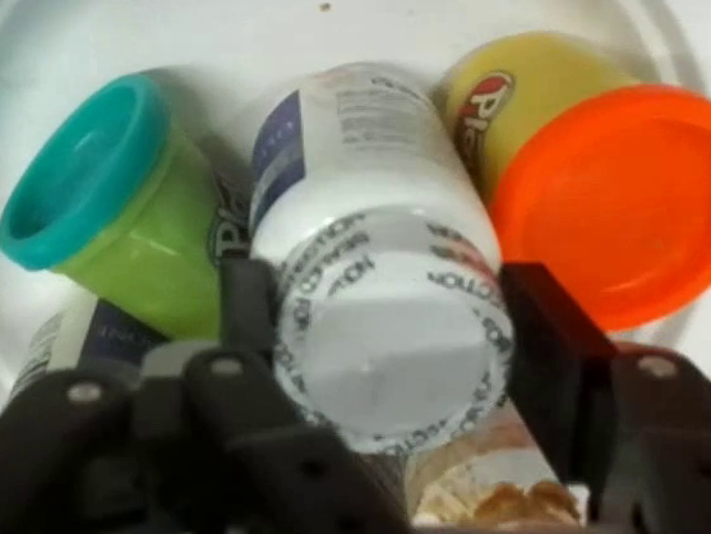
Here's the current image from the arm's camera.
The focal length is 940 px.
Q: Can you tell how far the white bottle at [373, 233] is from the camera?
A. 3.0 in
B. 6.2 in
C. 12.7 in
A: B
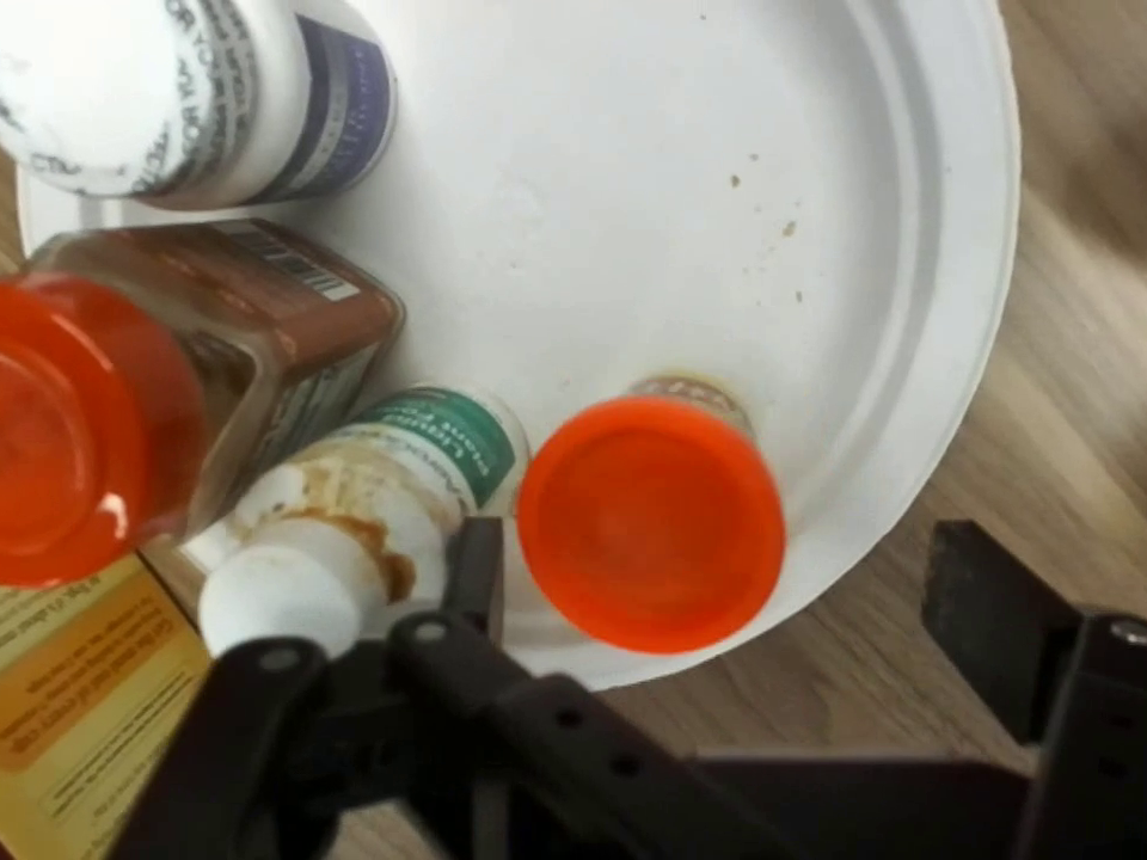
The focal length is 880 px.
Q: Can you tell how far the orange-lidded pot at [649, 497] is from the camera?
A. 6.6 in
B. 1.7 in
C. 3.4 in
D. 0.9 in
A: A
